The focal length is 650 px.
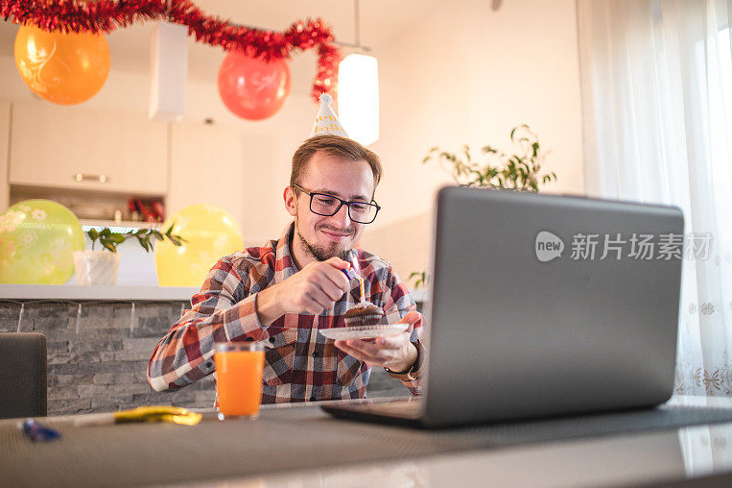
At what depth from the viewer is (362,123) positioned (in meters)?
2.91

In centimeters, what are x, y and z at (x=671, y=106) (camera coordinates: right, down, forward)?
(114, -52, 246)

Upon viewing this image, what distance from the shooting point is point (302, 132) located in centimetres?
561

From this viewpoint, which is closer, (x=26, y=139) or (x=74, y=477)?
(x=74, y=477)

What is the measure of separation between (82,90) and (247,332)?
6.74ft

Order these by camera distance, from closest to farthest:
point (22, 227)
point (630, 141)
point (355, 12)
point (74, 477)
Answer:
1. point (74, 477)
2. point (22, 227)
3. point (630, 141)
4. point (355, 12)

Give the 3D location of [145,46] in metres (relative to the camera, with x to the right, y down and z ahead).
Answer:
(-1.54, -1.37, 4.56)

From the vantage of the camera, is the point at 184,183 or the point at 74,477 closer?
the point at 74,477

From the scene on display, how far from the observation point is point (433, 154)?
4175mm

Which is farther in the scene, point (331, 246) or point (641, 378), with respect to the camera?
point (331, 246)

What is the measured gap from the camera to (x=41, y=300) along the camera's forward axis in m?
2.04

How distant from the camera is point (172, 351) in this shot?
1.22 metres

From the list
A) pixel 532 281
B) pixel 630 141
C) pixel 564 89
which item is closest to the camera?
pixel 532 281

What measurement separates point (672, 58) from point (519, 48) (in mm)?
1096

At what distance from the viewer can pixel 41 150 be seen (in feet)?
14.9

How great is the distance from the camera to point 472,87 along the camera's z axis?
12.5 feet

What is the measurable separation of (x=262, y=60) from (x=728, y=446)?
2903mm

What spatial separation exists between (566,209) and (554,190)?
2.58 m

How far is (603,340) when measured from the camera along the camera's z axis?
784mm

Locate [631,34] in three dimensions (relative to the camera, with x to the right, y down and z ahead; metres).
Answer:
(1.07, -0.85, 2.65)

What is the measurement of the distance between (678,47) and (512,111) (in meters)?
1.13

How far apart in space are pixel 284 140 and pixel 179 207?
3.61 feet

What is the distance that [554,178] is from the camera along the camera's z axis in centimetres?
309
